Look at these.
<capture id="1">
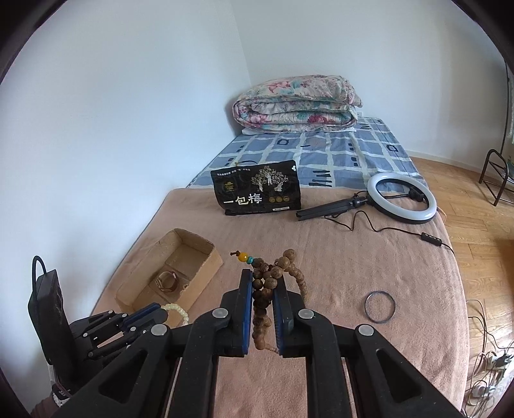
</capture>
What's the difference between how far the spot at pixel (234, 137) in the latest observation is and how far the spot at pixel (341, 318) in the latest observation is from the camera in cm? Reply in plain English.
The spot at pixel (234, 137) in the latest observation sits 87.3 centimeters further back.
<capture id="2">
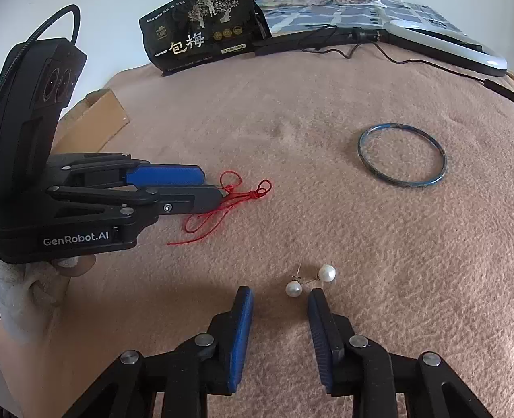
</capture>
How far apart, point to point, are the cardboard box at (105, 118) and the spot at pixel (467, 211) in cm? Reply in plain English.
Roughly 42.2 centimeters in a straight line.
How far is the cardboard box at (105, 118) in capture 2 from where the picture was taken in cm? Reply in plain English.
Roughly 29.7 centimeters.
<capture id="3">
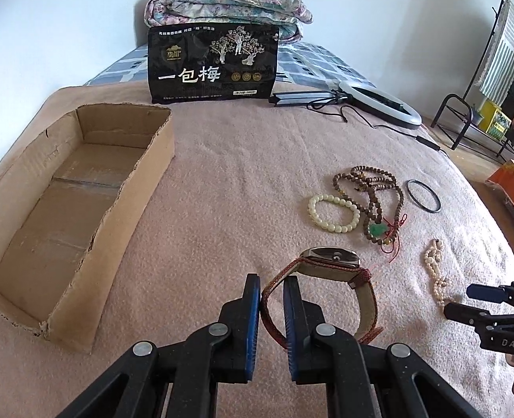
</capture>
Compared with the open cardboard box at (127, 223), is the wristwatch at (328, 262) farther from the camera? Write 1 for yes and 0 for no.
0
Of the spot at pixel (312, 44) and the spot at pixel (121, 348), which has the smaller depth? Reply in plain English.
Closer: the spot at pixel (121, 348)
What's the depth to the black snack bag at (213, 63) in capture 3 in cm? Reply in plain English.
Roughly 38.0 centimeters from the viewpoint.
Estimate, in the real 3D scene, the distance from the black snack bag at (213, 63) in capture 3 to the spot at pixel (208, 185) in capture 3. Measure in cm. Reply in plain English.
Around 26.2 centimeters, point to point.
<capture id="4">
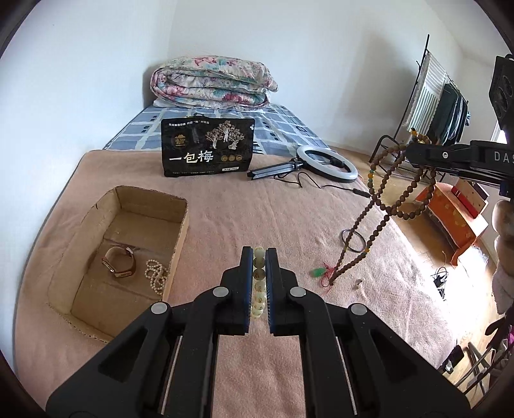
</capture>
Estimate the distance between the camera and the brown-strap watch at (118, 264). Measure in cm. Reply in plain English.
I'd estimate 25.5 centimeters.
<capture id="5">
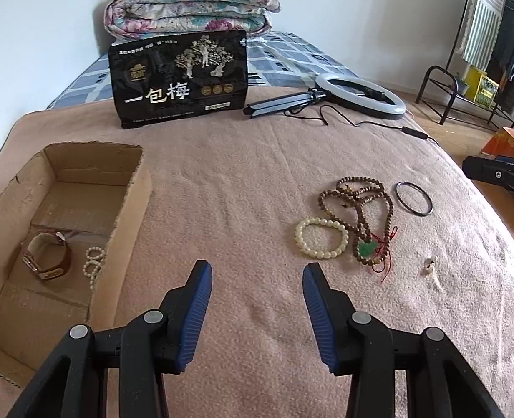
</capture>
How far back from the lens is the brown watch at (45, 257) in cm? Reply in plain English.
20.6 centimeters or so.
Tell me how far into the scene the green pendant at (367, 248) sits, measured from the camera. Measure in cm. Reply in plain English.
I'd estimate 26.8 centimeters.
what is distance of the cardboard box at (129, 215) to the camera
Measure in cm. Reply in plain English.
Roughly 21.8 centimeters from the viewpoint.
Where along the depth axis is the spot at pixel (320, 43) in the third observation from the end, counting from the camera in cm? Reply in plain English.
That's 134.4 centimeters.
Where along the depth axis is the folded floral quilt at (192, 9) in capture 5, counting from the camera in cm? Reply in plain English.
Estimated at 79.3 centimeters.
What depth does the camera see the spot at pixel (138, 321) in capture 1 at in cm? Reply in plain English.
It's 17.1 centimeters away.
